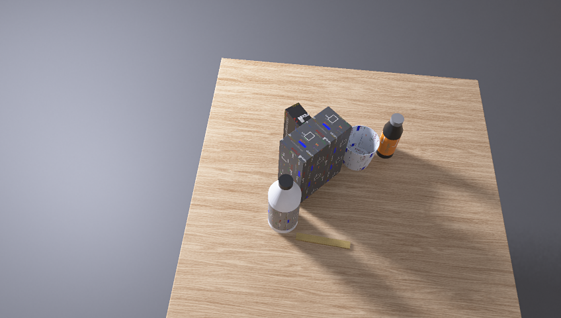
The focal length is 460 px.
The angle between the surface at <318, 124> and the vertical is 90 degrees.
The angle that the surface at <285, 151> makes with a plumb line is 1 degree.
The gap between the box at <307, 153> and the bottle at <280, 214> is 0.015m.
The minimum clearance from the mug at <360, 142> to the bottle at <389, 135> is 0.014m.
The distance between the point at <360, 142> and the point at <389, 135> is 0.095m.
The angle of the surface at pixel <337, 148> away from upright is 0 degrees.
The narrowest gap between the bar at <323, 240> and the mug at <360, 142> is 0.191m.
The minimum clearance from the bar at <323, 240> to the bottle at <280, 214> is 0.012m.
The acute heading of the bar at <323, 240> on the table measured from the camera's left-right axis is 10 degrees.
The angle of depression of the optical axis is 58 degrees.
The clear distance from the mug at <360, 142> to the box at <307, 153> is 0.015m.
